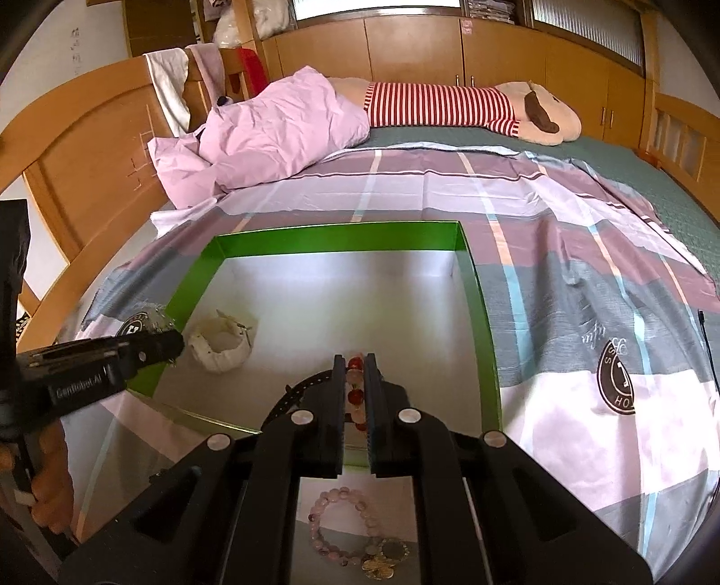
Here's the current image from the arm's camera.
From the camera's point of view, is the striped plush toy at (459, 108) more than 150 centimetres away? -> No
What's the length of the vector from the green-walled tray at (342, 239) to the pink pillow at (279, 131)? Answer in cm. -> About 43.2 centimetres
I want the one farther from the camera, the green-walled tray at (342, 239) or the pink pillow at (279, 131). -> The pink pillow
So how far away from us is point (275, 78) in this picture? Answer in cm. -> About 90.0 centimetres
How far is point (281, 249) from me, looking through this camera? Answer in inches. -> About 11.7 inches
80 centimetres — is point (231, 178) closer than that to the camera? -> Yes
